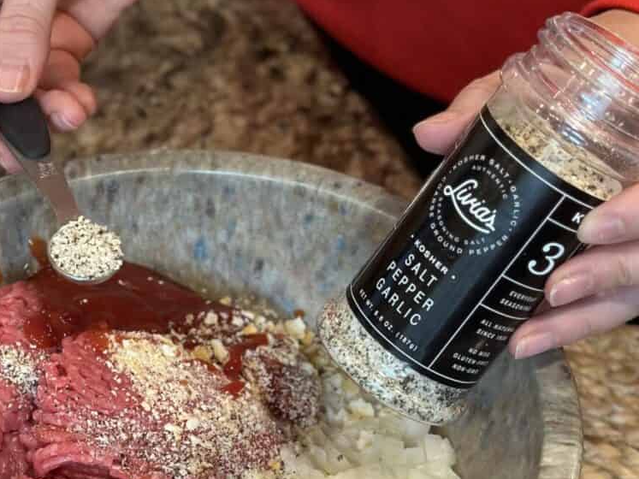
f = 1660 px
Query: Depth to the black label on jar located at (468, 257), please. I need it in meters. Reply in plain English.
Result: 0.552m, roughly.
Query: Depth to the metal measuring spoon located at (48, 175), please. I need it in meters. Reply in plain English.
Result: 0.639m, roughly.
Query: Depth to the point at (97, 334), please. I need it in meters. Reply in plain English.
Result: 0.620m, roughly.
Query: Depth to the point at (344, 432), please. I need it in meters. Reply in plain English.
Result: 0.649m, roughly.
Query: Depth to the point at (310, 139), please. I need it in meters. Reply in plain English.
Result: 0.868m, roughly.
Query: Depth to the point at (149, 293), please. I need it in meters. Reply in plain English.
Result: 0.658m, roughly.
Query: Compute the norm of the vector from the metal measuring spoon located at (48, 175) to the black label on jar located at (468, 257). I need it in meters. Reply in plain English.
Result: It comes to 0.175m.
